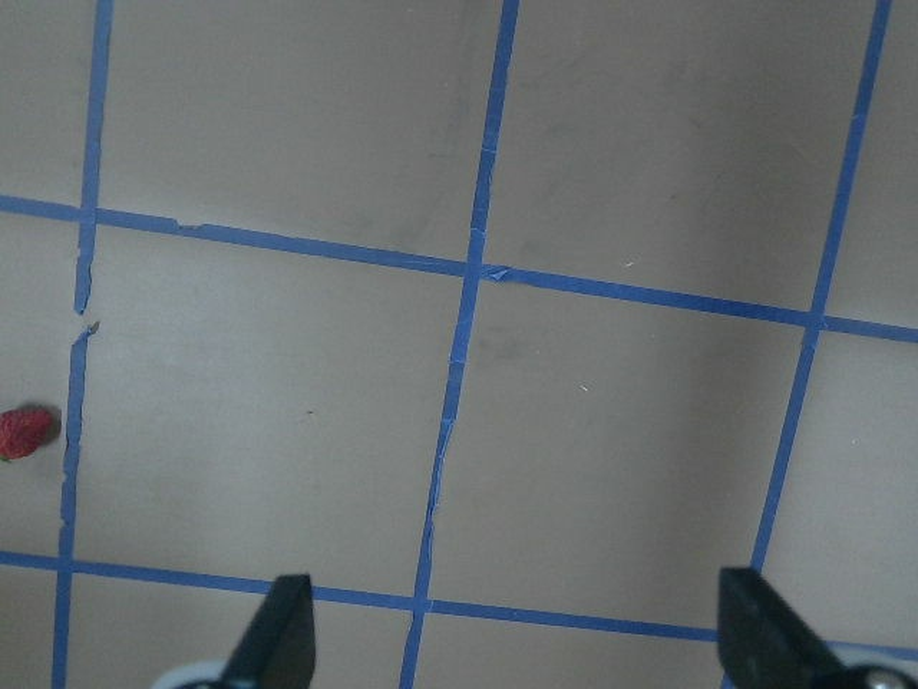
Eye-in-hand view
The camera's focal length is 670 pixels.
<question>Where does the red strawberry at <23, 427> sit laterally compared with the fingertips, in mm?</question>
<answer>That's 289mm left.</answer>
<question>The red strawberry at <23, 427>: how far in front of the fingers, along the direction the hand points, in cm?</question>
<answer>25.2cm in the pointing direction.</answer>
